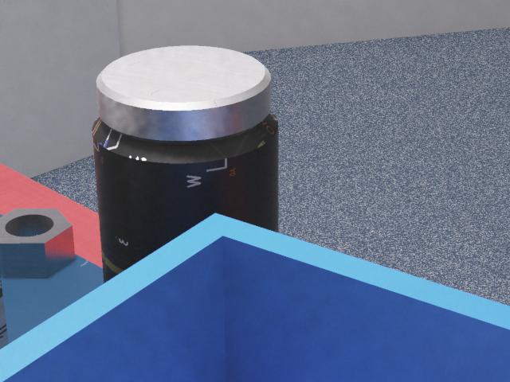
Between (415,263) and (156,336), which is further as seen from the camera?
(415,263)

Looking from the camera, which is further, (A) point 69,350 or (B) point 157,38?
(B) point 157,38

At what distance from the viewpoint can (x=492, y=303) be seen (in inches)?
12.95

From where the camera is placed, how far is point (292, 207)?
2.634 meters

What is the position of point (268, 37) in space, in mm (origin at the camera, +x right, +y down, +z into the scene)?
(43, -474, 3592)

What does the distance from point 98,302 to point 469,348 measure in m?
0.106

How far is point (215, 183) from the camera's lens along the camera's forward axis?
394 mm

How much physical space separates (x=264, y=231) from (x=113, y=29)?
2503 mm

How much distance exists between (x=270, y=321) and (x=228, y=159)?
5.9 cm

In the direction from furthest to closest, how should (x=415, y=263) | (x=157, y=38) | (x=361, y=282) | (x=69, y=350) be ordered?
(x=157, y=38), (x=415, y=263), (x=361, y=282), (x=69, y=350)

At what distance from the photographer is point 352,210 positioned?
8.588ft

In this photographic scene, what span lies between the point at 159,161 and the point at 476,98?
2921 mm

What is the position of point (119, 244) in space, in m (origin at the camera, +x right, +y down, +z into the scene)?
(-0.048, 0.019, 0.413)

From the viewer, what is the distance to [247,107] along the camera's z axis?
393mm

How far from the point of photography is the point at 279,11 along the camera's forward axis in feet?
11.693

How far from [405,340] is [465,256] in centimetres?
212.3

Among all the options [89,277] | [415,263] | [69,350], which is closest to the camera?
[69,350]

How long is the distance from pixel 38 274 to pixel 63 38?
90.06 inches

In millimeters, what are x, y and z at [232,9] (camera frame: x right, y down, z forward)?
(-69, -549, 3524)

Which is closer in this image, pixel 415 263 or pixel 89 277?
pixel 89 277

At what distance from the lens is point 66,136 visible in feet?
9.234

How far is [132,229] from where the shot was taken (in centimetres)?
40.5

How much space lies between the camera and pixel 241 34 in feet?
11.696
